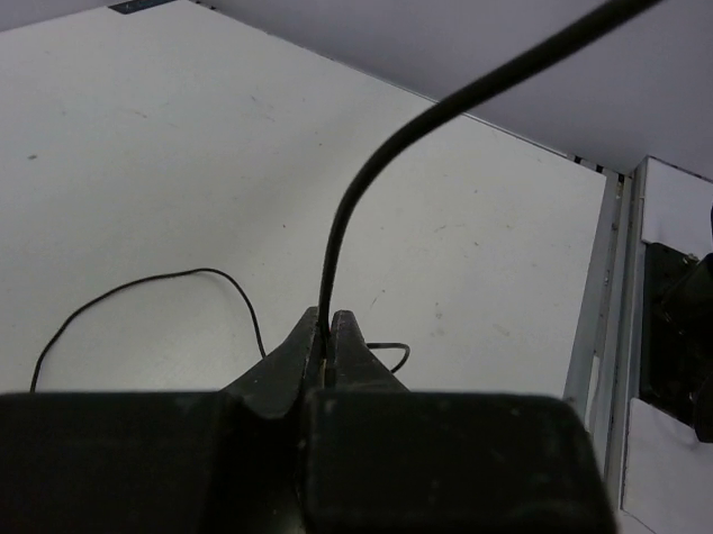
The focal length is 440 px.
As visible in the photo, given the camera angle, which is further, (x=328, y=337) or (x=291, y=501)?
(x=328, y=337)

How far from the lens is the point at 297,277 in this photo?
351 millimetres

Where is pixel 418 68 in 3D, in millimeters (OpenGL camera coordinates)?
(90, 288, -642)

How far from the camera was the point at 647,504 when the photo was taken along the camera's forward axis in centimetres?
28.3

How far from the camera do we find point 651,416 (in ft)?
1.071

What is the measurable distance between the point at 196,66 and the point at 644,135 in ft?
1.894

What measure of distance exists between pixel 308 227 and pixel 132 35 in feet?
1.310

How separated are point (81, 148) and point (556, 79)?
0.560m

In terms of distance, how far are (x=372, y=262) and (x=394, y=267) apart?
0.019 metres

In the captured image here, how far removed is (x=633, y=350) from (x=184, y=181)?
1.358ft

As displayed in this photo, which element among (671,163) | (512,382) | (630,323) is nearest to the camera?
(512,382)

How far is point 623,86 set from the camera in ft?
1.811

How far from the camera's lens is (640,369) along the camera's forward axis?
35.4 centimetres

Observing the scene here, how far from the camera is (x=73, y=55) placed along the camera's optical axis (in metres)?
0.501

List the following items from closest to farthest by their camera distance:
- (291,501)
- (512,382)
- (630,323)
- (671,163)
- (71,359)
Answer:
(291,501) < (71,359) < (512,382) < (630,323) < (671,163)

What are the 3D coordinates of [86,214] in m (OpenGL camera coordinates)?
(-0.219, 0.043, -0.351)

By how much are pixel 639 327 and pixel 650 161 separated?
313 mm

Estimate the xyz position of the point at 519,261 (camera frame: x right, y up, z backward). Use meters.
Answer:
(0.152, 0.005, -0.415)

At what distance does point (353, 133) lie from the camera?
50.4cm

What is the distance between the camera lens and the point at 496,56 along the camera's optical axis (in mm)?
591

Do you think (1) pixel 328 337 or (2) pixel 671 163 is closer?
(1) pixel 328 337

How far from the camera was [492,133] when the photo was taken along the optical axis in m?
0.564
